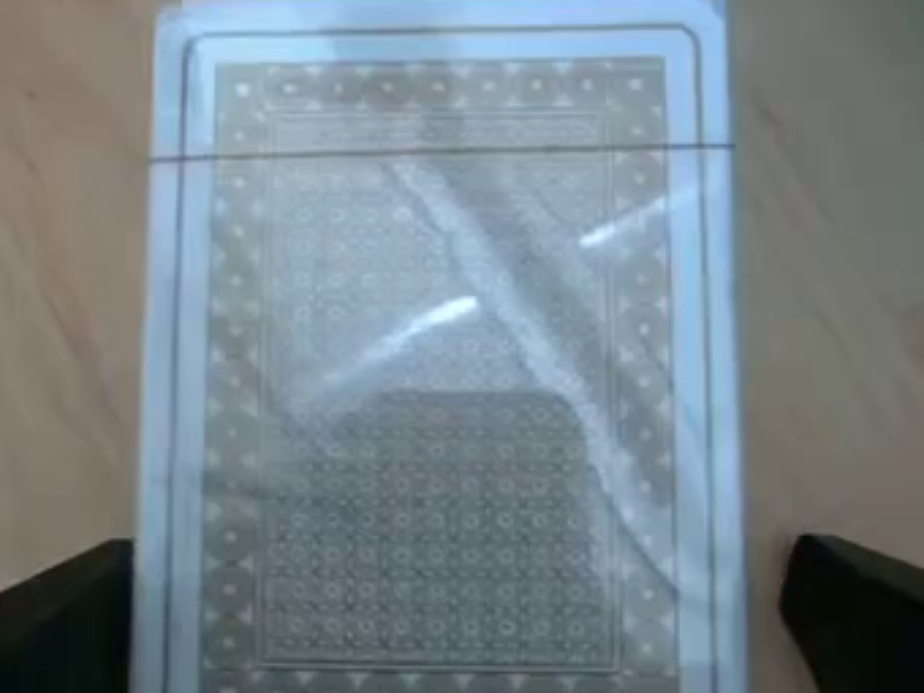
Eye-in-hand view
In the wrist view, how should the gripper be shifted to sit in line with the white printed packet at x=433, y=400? Left 0.5 centimeters / up 2.3 centimeters.
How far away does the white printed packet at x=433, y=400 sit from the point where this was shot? 9.8 centimeters.
